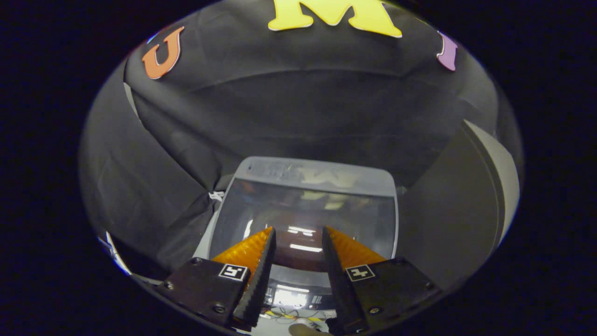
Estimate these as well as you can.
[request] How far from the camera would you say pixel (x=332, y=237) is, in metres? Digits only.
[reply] 0.125
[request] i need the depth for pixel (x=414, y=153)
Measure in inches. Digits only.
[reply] 14.5
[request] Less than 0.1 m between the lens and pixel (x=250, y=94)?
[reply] No.
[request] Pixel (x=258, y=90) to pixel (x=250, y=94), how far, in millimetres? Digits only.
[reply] 21
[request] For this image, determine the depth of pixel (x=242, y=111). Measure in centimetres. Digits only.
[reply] 30.3
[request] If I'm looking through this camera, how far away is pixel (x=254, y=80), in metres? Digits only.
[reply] 0.231
